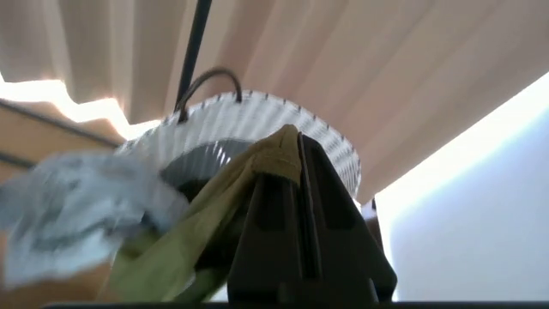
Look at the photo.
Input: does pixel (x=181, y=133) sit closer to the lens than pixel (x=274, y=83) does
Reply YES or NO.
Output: YES.
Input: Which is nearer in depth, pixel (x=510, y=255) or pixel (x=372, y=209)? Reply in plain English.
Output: In the comparison between pixel (x=510, y=255) and pixel (x=372, y=209), the closer to the camera is pixel (x=510, y=255).
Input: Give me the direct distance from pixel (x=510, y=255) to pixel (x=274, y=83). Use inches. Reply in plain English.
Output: The actual distance between pixel (x=510, y=255) and pixel (x=274, y=83) is close to 28.4 in.
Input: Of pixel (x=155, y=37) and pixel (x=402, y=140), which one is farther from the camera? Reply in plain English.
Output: Between pixel (x=402, y=140) and pixel (x=155, y=37), the greater distance from the camera belongs to pixel (x=402, y=140).
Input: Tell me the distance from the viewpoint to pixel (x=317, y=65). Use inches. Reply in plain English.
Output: In this image, the depth of pixel (x=317, y=65) is roughly 30.5 in.
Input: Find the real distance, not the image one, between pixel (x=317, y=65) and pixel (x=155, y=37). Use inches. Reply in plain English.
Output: The actual distance between pixel (x=317, y=65) and pixel (x=155, y=37) is close to 17.2 in.
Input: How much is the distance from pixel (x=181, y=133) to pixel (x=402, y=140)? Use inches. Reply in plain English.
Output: Between pixel (x=181, y=133) and pixel (x=402, y=140), the distance is 29.7 in.
